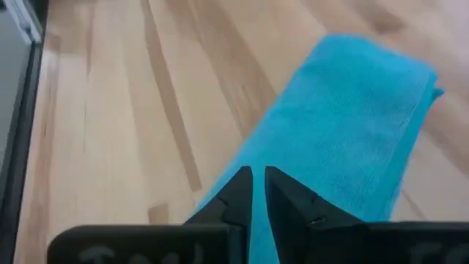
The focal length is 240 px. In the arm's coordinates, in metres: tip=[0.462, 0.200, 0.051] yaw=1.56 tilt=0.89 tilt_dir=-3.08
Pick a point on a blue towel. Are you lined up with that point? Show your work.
Blue towel: at (334, 134)
Where the gripper would land if lowered straight down: (258, 208)
Error right in the image: about 0.057 m
Error up in the image: about 0.047 m
Image right, in the arm's axes = (cos(yaw), sin(yaw)) = (cos(1.56), sin(1.56)) = (0.011, 1.000)
Image up, in the arm's axes = (-sin(yaw), cos(yaw)) = (-1.000, 0.011)
Move = error right * image right + error up * image up = 0.057 * (0.011, 1.000) + 0.047 * (-1.000, 0.011) = (-0.046, 0.058) m
Goal = tip + move = (0.462, 0.200) + (-0.046, 0.058) = (0.416, 0.258) m
Distance to move = sqrt((-0.046)^2 + 0.058^2) = 0.074 m
Lined up (within 0.02 m)? 0.074 >= 0.02, so no
